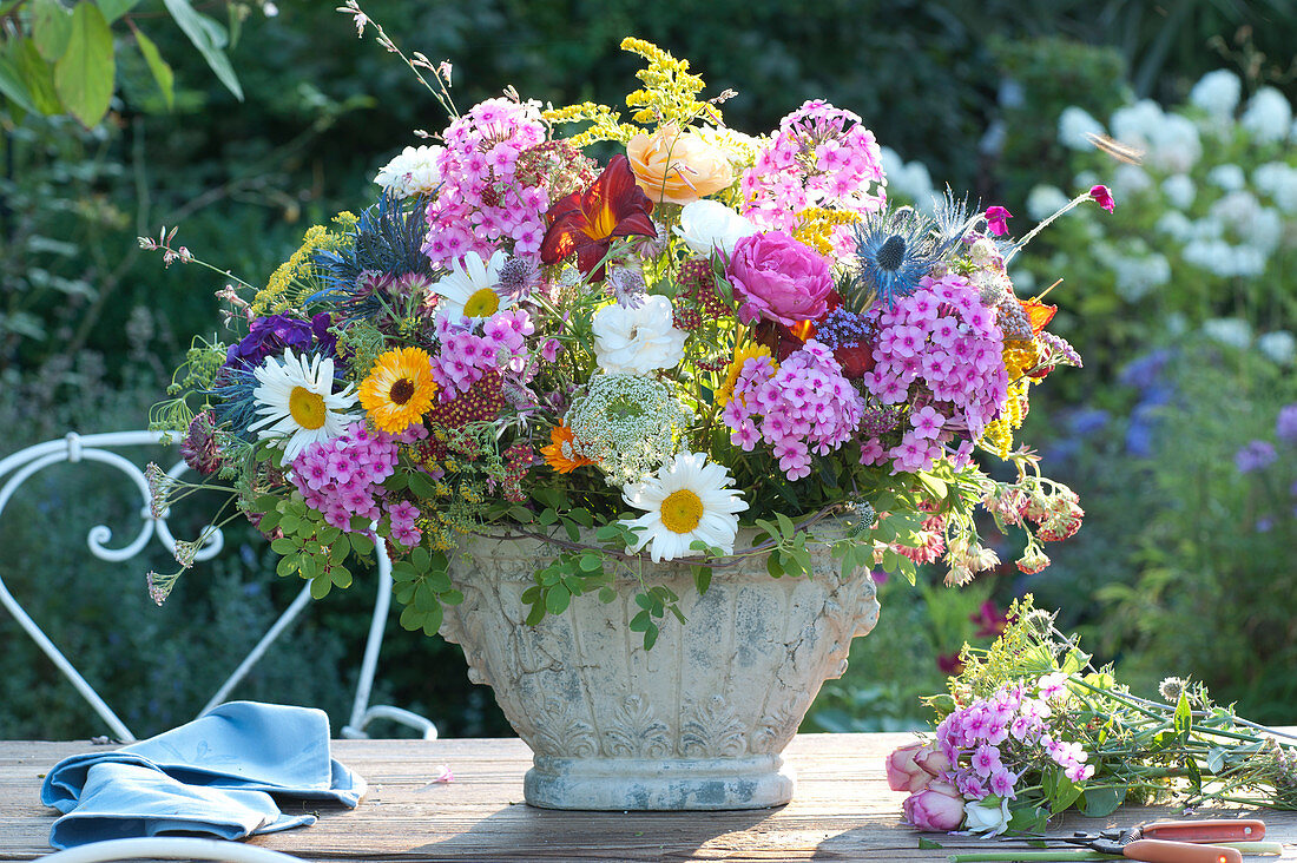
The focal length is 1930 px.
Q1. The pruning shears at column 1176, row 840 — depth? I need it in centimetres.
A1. 126.1

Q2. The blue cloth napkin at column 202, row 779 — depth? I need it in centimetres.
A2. 137.9

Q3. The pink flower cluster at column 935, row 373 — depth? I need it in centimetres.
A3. 123.6

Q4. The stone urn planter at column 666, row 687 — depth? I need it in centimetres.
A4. 131.3

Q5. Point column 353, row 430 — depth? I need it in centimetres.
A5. 126.5

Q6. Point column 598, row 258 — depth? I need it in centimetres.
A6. 127.9

